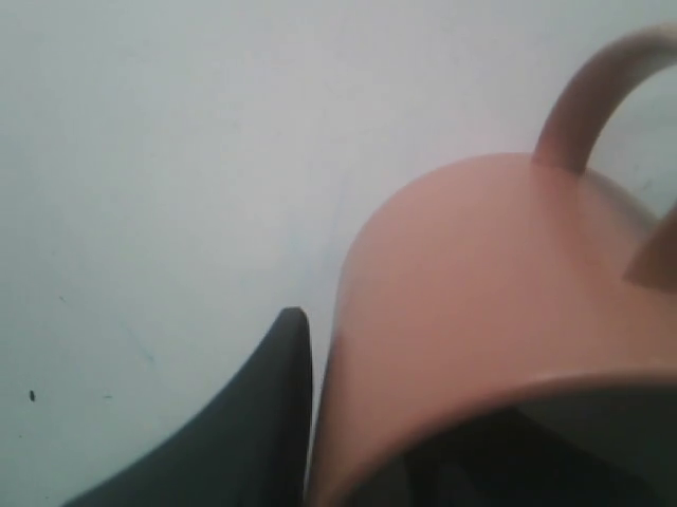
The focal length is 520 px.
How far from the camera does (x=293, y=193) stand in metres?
0.138

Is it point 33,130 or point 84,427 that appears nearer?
point 33,130

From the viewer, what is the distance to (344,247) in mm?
141

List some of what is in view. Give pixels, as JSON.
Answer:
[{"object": "pink mug", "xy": [477, 296]}]

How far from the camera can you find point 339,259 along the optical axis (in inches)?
5.60

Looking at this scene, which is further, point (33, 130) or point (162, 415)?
point (162, 415)

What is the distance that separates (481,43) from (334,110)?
3.8 centimetres

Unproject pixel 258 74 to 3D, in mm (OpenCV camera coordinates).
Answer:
(-19, -39, 129)

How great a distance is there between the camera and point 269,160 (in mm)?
136

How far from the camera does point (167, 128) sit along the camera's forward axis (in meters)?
0.136

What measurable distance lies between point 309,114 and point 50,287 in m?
0.093

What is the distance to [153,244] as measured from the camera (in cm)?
14.7

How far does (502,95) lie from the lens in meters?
0.125

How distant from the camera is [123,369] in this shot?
0.161 metres

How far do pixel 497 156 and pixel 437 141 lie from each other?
1.5cm

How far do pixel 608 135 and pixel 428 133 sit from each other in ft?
0.140

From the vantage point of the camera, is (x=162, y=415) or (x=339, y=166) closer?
(x=339, y=166)

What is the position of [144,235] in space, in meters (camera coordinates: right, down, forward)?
(-0.054, 0.001, 0.146)
